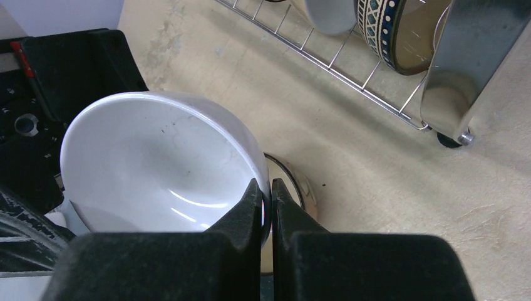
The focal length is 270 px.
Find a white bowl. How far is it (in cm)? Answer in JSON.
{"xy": [163, 159], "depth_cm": 16.5}
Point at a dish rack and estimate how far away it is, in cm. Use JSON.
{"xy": [448, 118], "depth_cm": 11.7}
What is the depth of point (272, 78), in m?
0.346
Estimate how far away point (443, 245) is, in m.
0.034
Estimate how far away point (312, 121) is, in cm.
31.4
